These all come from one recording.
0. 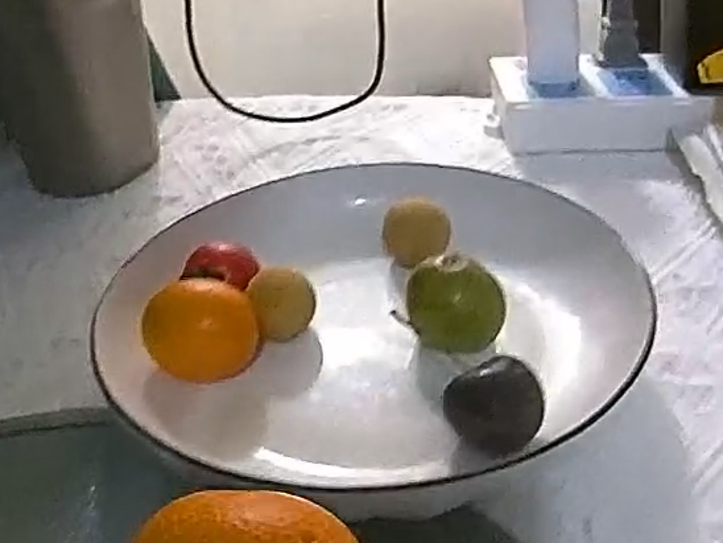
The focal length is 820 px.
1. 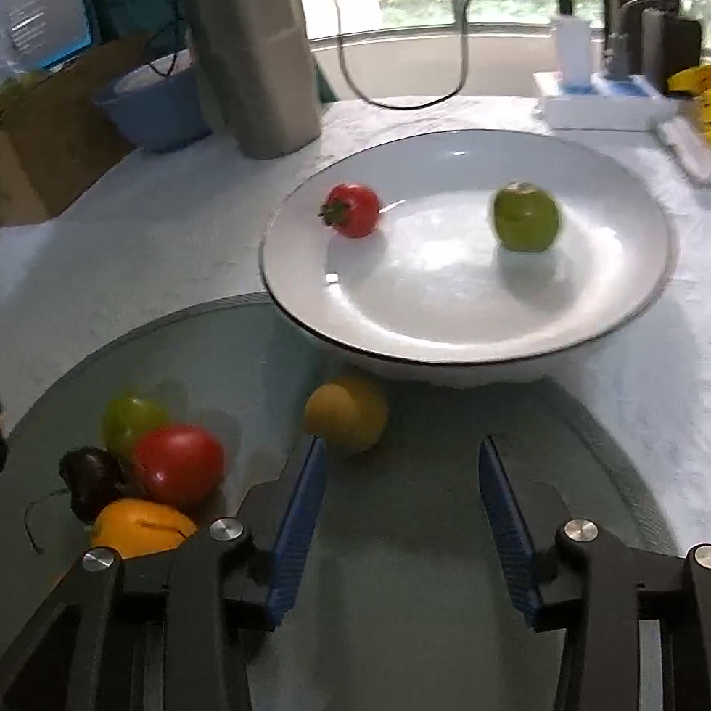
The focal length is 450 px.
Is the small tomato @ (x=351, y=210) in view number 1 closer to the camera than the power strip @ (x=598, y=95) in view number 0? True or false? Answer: true
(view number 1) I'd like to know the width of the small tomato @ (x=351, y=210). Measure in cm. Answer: 2.9 centimeters
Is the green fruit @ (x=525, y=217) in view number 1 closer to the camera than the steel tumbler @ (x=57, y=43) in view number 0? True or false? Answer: true
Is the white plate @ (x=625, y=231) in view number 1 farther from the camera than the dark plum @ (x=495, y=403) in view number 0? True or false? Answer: false
